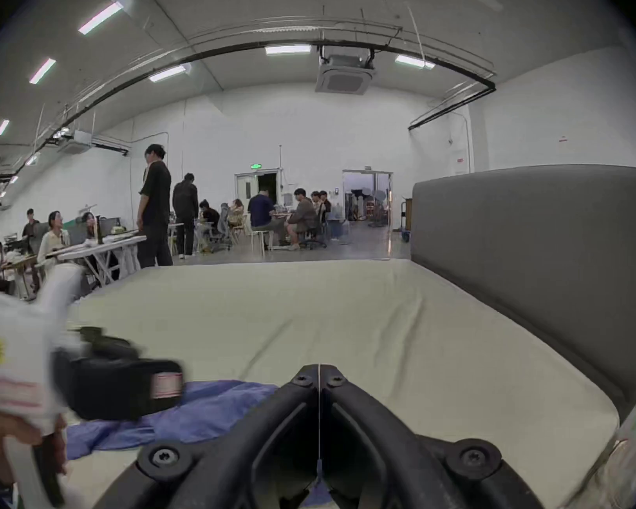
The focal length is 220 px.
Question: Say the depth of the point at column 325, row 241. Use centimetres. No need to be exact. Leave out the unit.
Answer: 546

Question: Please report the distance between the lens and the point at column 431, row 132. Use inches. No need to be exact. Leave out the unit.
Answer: 262

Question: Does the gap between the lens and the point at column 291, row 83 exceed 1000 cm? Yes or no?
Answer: No.

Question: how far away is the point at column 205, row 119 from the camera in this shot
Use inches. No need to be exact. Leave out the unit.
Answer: 242

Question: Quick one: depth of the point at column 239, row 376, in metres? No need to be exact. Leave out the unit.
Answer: 0.41

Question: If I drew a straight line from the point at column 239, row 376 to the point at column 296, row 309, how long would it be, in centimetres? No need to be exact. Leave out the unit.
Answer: 35

